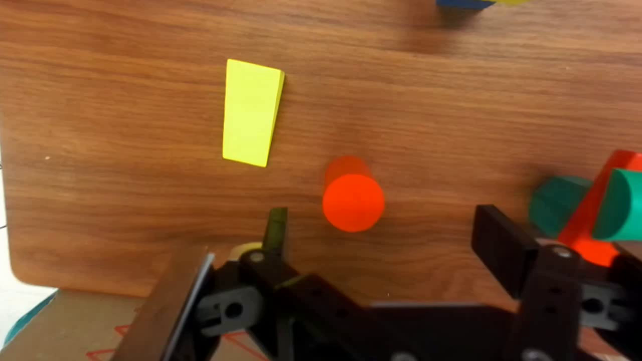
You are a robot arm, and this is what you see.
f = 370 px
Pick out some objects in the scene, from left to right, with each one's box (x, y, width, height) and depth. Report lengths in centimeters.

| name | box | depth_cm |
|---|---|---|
| cardboard box | [0, 290, 267, 71] | 25.4 |
| yellow wooden block | [222, 59, 63, 108] | 21.3 |
| green cylinder | [529, 176, 62, 63] | 22.0 |
| red block | [558, 150, 84, 116] | 18.6 |
| green cylinder | [592, 169, 50, 72] | 16.5 |

